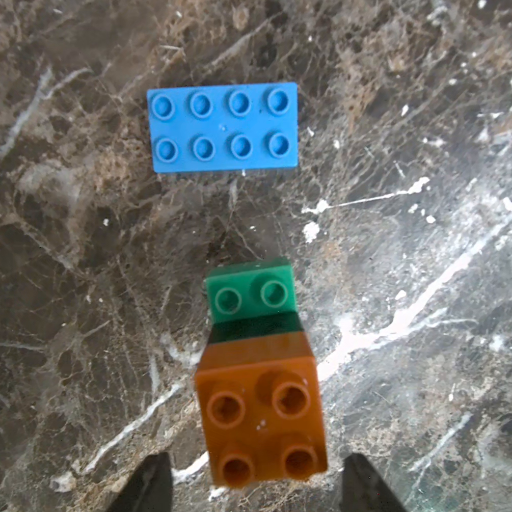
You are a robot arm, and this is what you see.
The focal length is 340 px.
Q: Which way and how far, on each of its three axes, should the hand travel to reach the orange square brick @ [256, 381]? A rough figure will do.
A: right: 0 inches / up: 1 inch / forward: 0 inches
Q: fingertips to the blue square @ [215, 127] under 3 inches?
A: nope
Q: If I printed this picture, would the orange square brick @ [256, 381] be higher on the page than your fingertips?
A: yep
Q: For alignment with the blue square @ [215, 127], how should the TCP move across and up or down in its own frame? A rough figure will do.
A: left: 1 inch / up: 3 inches
